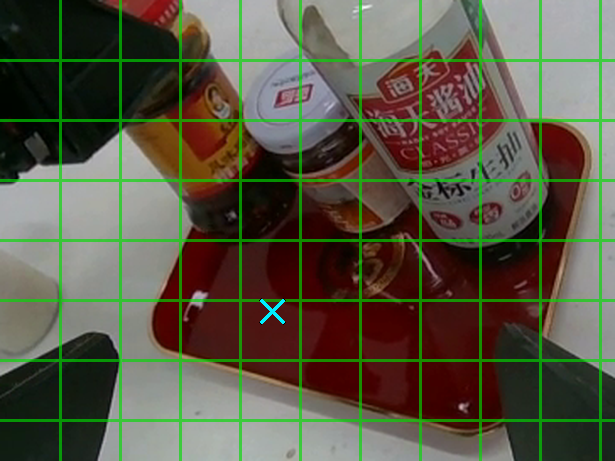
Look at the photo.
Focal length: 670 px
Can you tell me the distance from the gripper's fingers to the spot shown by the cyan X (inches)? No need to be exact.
10 inches
